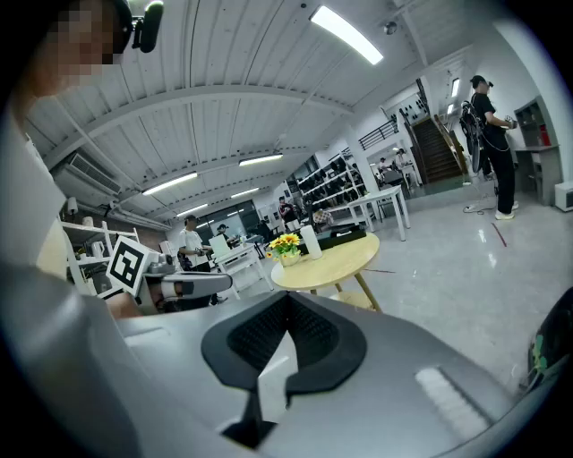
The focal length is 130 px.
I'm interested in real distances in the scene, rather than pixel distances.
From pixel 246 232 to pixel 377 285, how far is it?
4372 mm

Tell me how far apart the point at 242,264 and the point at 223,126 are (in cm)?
243.2

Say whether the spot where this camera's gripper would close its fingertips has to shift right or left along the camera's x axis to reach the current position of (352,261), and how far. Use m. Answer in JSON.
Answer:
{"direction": "right", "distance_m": 0.257}

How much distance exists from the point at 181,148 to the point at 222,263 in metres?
2.29

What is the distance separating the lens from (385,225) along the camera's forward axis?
2.45m

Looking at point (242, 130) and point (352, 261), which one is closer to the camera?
point (352, 261)

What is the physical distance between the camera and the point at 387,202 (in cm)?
280.8

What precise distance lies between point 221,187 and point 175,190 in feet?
5.20

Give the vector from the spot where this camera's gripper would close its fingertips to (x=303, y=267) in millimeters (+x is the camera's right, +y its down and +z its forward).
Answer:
(74, 153, 530)

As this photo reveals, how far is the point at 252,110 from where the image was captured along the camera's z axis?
6.199 ft

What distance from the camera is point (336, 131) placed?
3.14 metres

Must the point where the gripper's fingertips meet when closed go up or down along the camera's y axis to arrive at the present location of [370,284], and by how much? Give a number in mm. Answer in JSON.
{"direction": "down", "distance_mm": 567}

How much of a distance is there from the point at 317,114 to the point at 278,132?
39.16 inches

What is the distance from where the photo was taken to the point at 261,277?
265.5 centimetres

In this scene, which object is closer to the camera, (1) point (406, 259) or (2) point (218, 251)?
(1) point (406, 259)

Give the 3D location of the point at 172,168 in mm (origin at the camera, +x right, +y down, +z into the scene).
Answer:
(-2572, -1255, 2295)

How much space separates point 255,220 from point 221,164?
2379 mm

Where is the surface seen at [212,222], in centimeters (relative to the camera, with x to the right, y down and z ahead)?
(-278.3, -11.9, 452.6)

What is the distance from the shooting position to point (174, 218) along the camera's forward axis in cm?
441.6

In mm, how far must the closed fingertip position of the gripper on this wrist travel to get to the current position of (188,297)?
157

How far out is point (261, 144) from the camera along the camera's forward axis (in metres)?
3.08

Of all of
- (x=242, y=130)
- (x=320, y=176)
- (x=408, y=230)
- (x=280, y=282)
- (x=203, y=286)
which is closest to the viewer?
(x=203, y=286)

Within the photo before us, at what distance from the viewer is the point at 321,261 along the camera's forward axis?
622 mm

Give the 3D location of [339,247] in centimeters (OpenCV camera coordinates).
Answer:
(27.1, 11.7, 69.8)

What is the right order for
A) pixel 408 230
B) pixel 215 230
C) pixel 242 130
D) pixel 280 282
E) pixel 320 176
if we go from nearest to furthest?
pixel 280 282
pixel 408 230
pixel 242 130
pixel 320 176
pixel 215 230

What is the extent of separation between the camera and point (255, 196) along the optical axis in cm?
497.8

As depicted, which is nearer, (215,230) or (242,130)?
(242,130)
